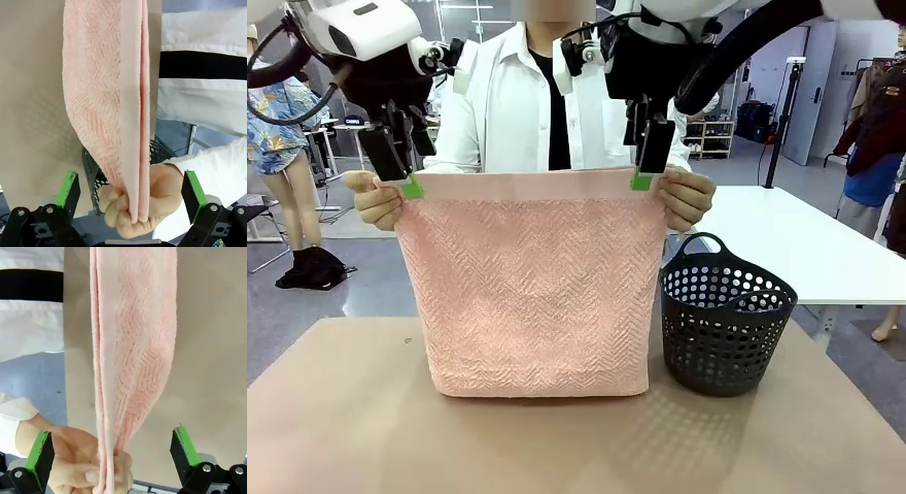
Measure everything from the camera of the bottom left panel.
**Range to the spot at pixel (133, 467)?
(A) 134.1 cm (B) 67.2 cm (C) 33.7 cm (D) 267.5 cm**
(B) 67.2 cm

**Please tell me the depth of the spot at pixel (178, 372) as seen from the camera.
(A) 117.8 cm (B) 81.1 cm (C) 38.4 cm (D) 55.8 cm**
(D) 55.8 cm

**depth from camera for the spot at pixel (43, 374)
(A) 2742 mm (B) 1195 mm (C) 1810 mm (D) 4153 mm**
(C) 1810 mm

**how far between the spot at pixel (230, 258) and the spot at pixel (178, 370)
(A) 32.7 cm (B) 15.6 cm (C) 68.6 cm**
(A) 32.7 cm

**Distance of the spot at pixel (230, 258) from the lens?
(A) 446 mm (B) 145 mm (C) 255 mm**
(A) 446 mm

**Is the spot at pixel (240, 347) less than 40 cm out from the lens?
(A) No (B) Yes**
(A) No

